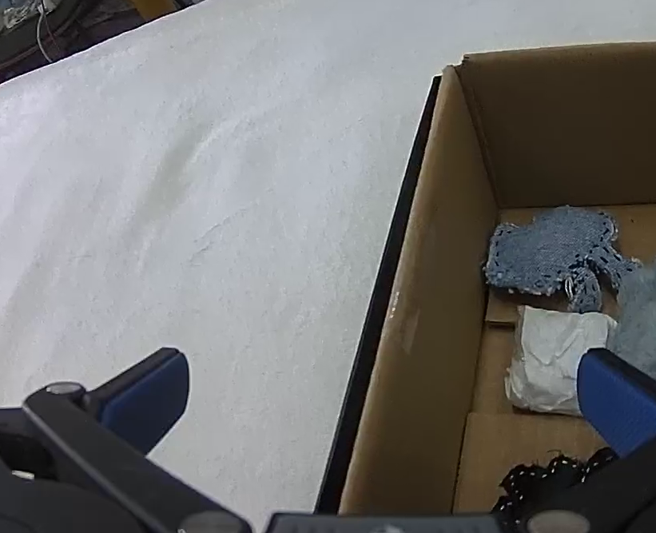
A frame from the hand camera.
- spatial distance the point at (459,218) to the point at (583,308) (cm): 6
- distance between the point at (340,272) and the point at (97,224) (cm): 25
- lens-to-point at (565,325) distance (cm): 22
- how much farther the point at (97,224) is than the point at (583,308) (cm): 25
